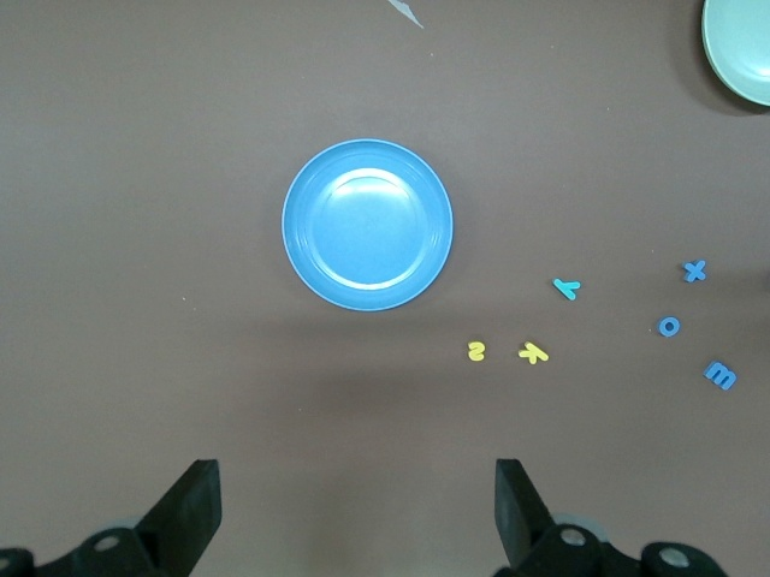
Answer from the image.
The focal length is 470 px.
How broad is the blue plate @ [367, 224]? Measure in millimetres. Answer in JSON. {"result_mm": 198}
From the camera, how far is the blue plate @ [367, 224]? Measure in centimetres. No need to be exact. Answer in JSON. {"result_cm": 56}
